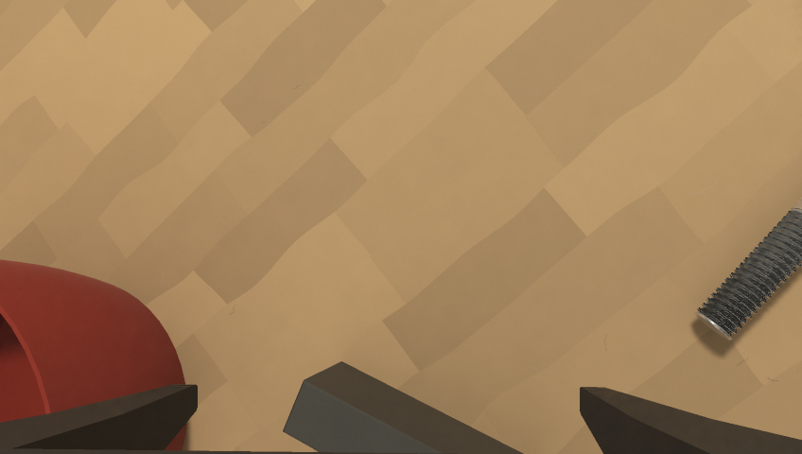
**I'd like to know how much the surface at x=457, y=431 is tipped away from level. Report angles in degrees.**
90 degrees

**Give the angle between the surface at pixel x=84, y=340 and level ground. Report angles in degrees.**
87 degrees

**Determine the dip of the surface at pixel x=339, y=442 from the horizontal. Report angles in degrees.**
0 degrees

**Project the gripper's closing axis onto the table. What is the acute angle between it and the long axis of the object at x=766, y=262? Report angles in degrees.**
49 degrees

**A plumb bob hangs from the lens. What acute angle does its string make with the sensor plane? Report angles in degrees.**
75 degrees

